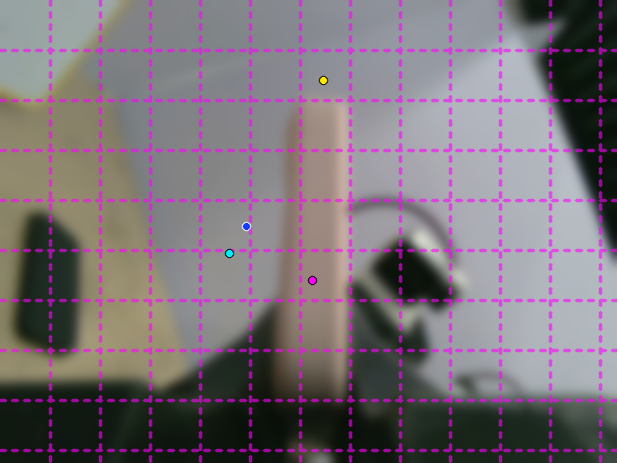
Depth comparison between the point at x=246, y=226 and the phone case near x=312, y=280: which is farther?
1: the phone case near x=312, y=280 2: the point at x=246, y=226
2
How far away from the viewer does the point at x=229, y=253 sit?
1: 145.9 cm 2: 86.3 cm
2
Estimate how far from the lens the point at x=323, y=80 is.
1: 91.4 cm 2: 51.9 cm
1
